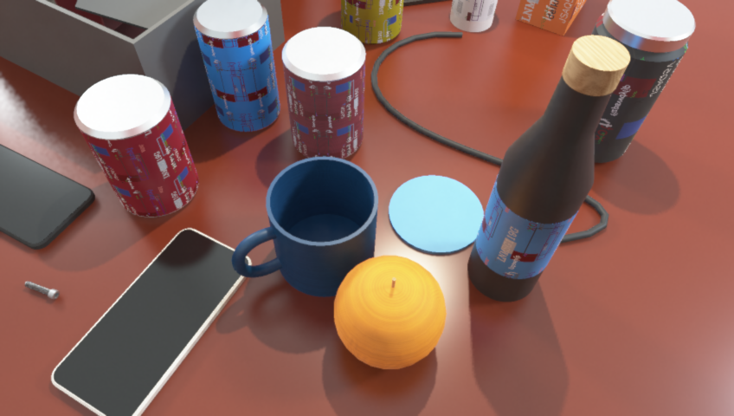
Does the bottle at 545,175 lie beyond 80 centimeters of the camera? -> no
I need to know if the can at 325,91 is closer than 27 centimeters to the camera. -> no
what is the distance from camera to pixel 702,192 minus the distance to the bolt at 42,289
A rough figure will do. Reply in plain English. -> The extra depth of pixel 702,192 over the bolt at 42,289 is 9 centimeters.
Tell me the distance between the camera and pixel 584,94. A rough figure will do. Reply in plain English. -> Pixel 584,94 sits 29 centimeters from the camera.
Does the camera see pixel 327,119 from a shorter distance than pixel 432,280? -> no
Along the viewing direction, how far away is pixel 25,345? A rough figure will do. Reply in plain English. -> Relative to the camera, pixel 25,345 sits at a depth of 42 centimeters.
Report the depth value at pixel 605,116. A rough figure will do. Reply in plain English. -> By my estimate, pixel 605,116 is 50 centimeters from the camera.
